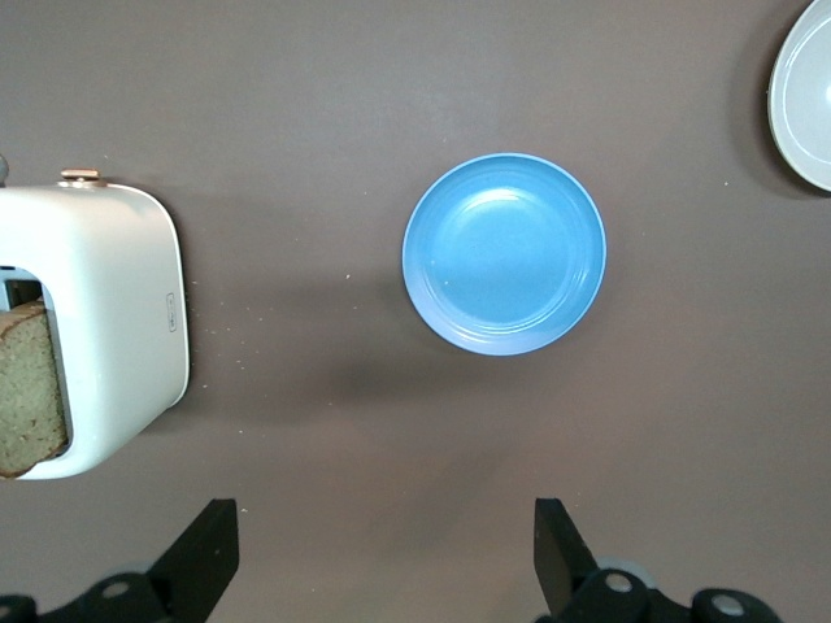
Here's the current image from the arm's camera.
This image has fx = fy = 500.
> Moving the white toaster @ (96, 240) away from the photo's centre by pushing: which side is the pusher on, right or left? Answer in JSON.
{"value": "right"}
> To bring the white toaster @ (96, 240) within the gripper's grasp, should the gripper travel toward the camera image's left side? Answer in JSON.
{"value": "yes"}
